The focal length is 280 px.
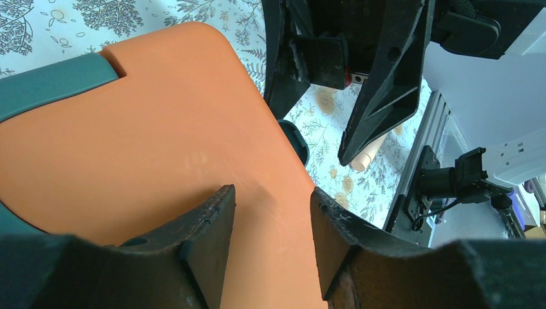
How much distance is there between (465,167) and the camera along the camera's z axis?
50.1 cm

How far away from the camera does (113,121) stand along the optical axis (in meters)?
0.124

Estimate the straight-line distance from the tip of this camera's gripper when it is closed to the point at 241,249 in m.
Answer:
0.035

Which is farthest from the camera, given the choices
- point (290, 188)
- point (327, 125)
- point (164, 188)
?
point (327, 125)

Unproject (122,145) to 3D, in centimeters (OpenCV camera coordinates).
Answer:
(-6.9, -0.5, 12.4)

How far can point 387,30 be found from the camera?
0.167 meters

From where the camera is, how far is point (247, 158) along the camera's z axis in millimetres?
164

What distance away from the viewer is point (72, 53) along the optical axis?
0.253m

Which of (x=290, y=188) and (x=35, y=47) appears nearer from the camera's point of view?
(x=290, y=188)

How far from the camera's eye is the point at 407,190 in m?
0.556

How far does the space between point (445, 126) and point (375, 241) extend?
31.59 inches

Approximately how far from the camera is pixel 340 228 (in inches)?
3.41

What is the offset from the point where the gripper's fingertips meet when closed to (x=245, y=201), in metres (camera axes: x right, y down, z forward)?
(-0.014, 0.006, 0.009)

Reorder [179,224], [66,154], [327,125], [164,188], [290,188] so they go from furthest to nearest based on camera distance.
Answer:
[327,125] → [290,188] → [164,188] → [66,154] → [179,224]

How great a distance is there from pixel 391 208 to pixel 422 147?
0.203 m

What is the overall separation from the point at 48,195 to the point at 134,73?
0.211 feet

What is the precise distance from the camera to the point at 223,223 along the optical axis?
11.9cm

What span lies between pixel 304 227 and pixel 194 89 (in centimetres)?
10.8

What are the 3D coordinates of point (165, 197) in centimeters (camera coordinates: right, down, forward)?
(-5.2, 1.9, 13.3)

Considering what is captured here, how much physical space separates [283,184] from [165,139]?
0.250ft

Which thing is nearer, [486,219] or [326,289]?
[326,289]

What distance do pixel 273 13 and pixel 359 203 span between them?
13.59 inches

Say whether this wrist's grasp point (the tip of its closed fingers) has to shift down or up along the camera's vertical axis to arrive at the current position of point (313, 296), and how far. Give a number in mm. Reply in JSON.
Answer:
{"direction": "down", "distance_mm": 68}

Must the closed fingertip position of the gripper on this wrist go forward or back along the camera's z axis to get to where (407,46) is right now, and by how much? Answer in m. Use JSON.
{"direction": "forward", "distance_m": 0.020}

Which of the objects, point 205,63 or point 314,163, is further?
point 314,163

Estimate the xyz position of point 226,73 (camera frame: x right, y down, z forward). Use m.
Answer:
(-0.029, -0.050, 0.165)

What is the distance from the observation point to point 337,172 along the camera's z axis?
0.447 meters
